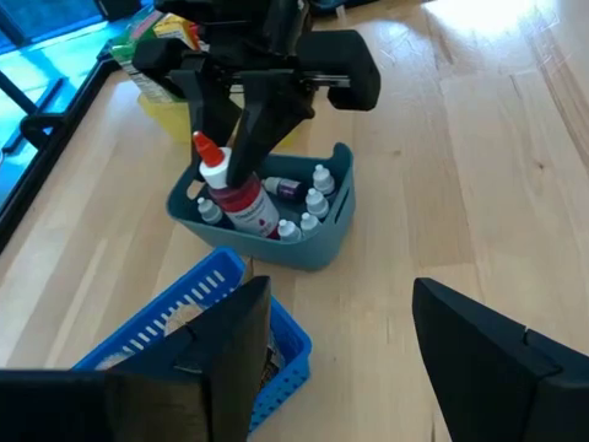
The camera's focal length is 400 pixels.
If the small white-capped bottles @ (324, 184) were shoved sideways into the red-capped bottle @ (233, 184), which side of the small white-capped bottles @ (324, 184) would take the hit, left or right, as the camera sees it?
Left
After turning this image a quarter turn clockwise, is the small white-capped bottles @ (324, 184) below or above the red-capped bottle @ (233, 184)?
Below
